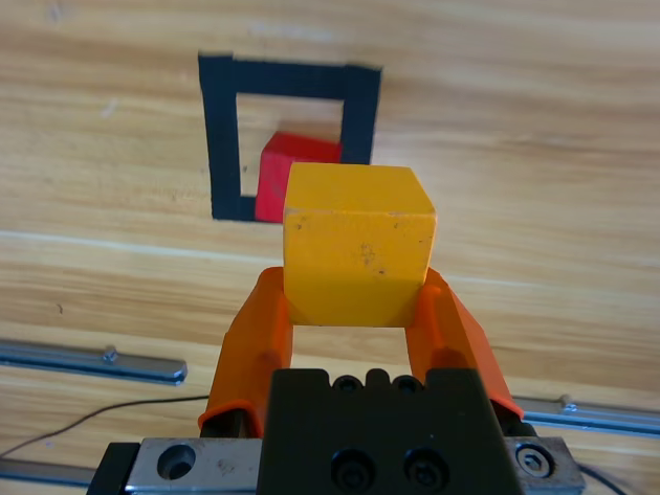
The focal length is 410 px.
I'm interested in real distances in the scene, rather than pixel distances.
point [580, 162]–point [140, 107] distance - 26 cm.
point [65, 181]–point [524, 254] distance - 31 cm.
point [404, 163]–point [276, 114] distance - 8 cm.
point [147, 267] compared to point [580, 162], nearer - Point [580, 162].
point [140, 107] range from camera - 25 cm.
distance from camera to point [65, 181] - 28 cm.
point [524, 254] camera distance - 27 cm.
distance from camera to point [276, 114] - 24 cm.
